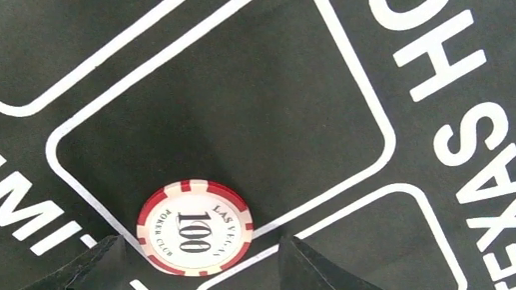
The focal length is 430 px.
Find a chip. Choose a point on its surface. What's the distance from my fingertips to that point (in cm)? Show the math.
Where the fingertips would meet: pixel (200, 244), depth ≈ 14.9 cm
Chip: pixel (195, 219), depth ≈ 14.6 cm
Forward = object depth - fingertip depth = 14.6 - 14.9 = -0.3 cm
Right of the fingertips ≈ -0.2 cm
Down from the fingertips ≈ -0.9 cm
Straight-line distance = √(forward² + right² + down²) = √((-0.3)² + (-0.2)² + (-0.9)²) = 1.0 cm
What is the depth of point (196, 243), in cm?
15.2
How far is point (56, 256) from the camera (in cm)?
15.7
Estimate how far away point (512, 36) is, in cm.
12.0
